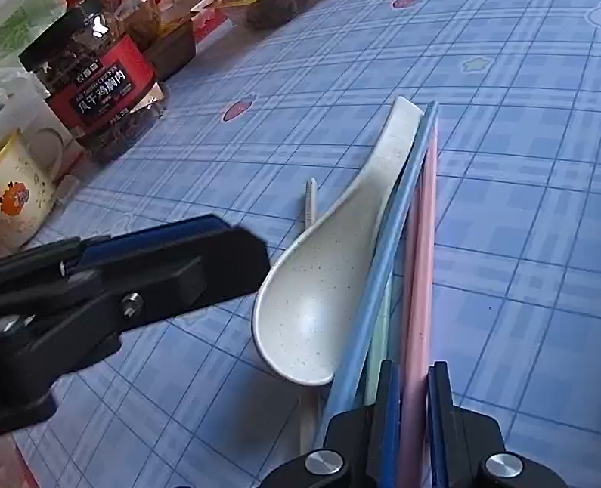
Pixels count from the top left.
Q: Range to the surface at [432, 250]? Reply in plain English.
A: It's 6 inches away.
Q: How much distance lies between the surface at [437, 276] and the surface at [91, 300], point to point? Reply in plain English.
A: I'd say 4 inches.
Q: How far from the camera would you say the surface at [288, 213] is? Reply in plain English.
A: It's roughly 9 inches from the lens.
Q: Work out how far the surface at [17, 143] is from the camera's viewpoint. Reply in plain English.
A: Looks like 15 inches.
